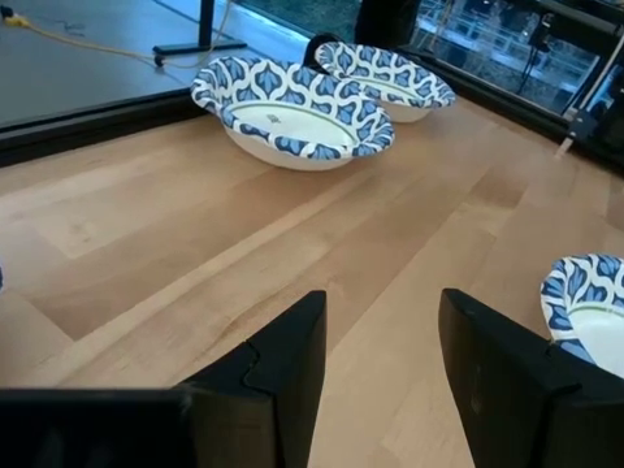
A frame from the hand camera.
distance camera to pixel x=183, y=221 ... 11.1 inches
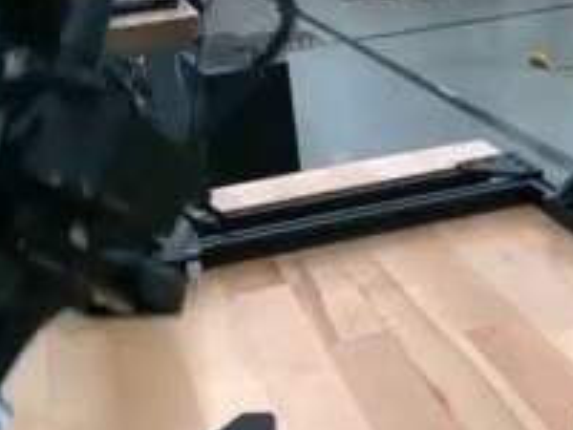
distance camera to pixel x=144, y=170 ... 13.1 inches
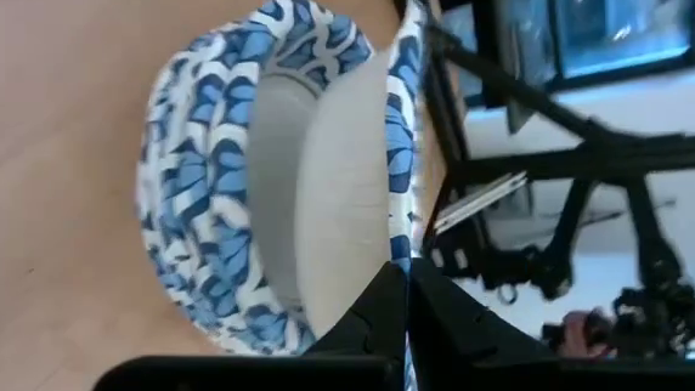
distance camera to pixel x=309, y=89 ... 6.7 inches
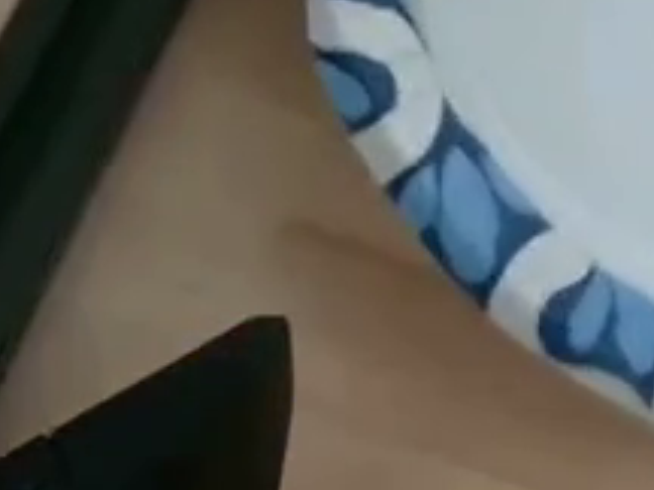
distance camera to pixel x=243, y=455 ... 3.8 inches
